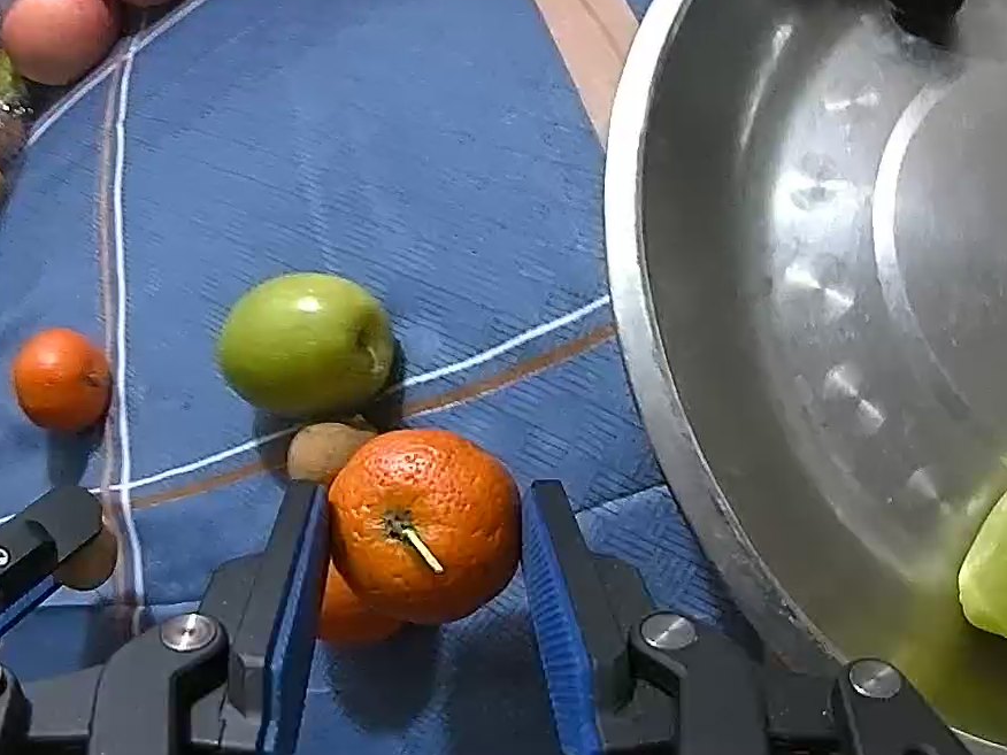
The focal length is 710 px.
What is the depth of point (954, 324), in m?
0.126
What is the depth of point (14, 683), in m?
0.065
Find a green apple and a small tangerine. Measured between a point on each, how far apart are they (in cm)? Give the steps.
Green apple: at (305, 344), depth ≈ 17.2 cm
Small tangerine: at (63, 379), depth ≈ 23.1 cm
Difference in the image plane ≈ 10.1 cm
Depth difference = 23.1 − 17.2 = 5.9 cm
Straight-line distance = √(difference in the image plane² + depth difference²) = √(10.1² + 5.9²) = 11.7 cm
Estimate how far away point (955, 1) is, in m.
0.128
